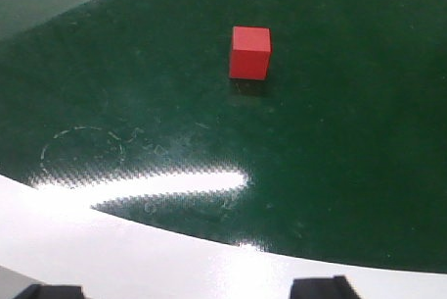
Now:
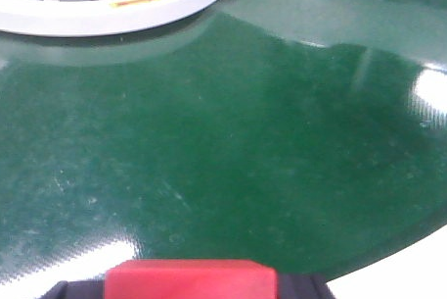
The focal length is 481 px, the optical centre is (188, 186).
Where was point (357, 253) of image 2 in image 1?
out of view
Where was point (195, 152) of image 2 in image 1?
[394, 86]
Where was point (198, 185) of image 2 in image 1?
[391, 123]
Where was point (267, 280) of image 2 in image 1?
moved
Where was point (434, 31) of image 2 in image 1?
out of view
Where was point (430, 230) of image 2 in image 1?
out of view
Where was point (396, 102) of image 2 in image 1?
out of view
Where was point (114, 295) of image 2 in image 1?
moved
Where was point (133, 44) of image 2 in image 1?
out of view
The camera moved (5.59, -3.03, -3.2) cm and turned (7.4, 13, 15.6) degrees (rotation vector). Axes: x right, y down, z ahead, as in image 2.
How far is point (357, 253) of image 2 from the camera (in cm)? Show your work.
Same point in image 1: out of view, so can't triangulate
Depth by eye ≈ 44.0 cm
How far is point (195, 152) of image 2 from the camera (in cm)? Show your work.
Same point in image 1: (394, 86)
Lens distortion: small
Without the rotation = (394, 86) rotated by (-7.4, -13, -15.6) degrees = (250, 120)
Parallax in x = 250 - 195 = 55 px
Pixels from centre = 250 - 188 = 62 px
Depth = (focal length * move right - pixels from centre * move ahead) / parallax = (481 * 5.59 - 62 * (-3.2)) / 55 = (2688.79 - (-198.4)) / 55 = 2887.19 / 55 = 52.5 cm
